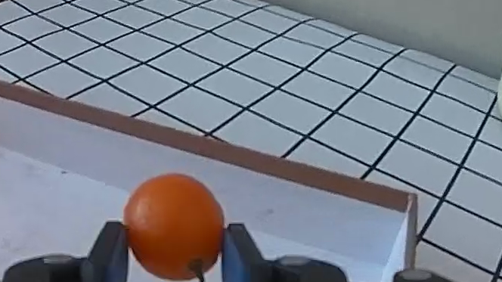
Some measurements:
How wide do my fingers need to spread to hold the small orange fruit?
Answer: ~24 mm
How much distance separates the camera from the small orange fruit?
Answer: ~135 mm
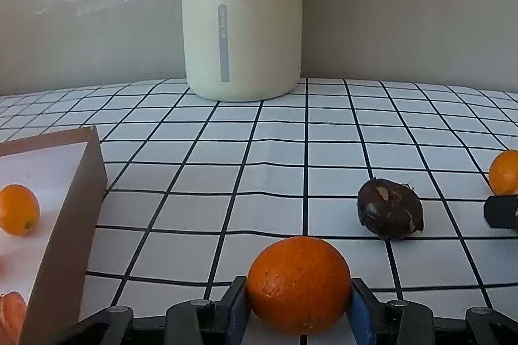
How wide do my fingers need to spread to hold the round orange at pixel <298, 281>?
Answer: ~38 mm
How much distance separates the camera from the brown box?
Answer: ~145 mm
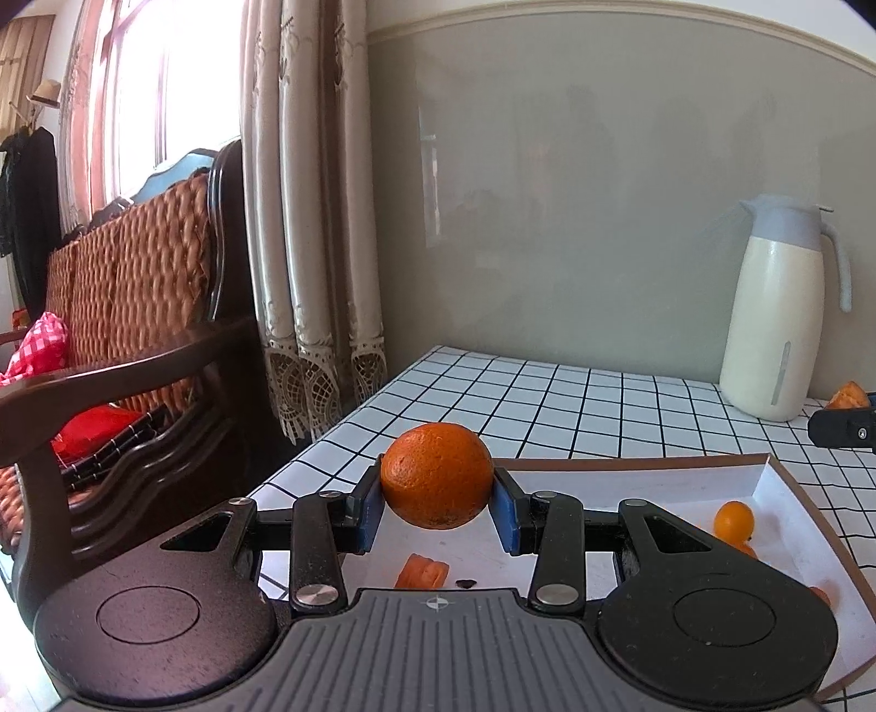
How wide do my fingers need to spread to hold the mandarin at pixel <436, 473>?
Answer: ~37 mm
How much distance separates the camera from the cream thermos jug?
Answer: ~351 mm
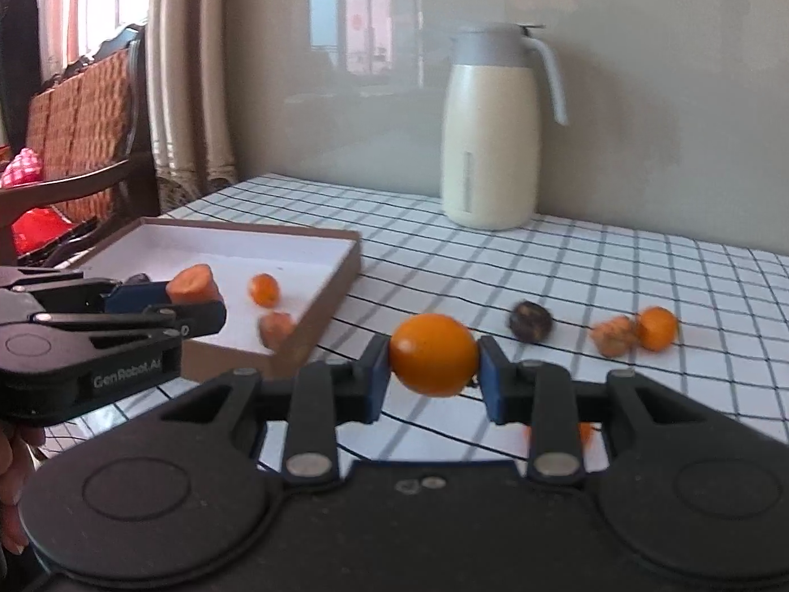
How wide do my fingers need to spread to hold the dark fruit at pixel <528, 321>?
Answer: ~37 mm
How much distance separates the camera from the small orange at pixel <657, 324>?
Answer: ~311 mm
